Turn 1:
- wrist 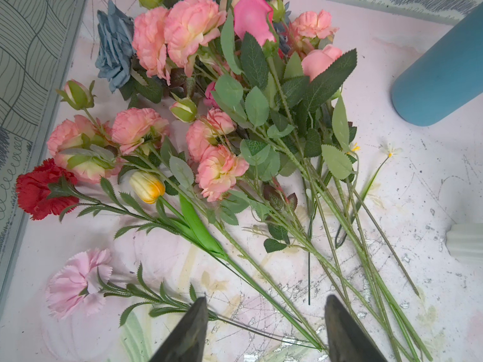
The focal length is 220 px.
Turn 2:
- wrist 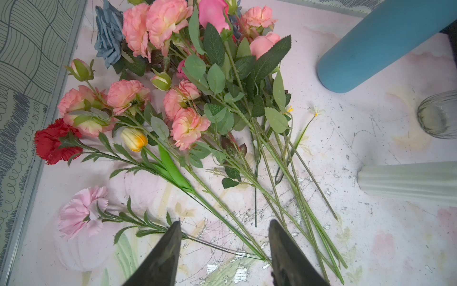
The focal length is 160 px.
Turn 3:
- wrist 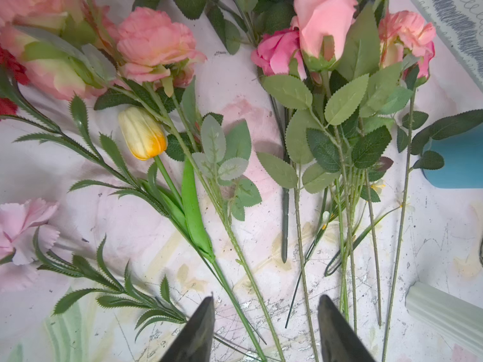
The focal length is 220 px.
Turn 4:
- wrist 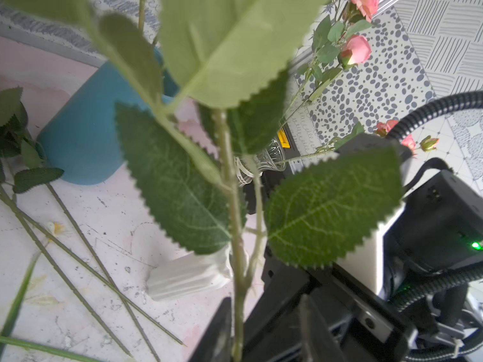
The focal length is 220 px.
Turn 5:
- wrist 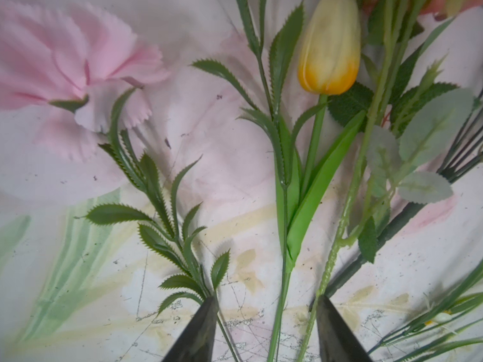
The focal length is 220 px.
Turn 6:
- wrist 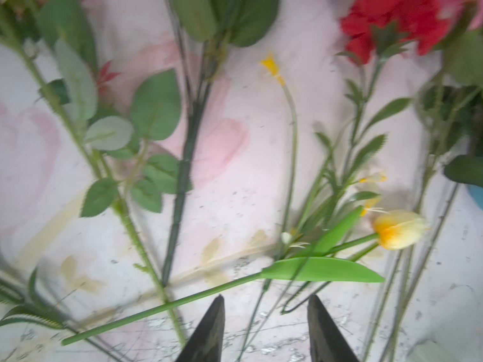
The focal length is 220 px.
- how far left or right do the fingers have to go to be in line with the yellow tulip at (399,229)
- right by 4.8 inches
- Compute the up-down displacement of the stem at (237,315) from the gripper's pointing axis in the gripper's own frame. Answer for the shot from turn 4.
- down by 0.2 inches
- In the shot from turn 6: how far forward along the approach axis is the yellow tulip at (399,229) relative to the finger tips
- around 3.9 inches
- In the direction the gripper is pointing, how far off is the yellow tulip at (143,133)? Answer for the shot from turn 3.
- around 4.8 inches
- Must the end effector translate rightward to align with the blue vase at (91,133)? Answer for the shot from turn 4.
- nope
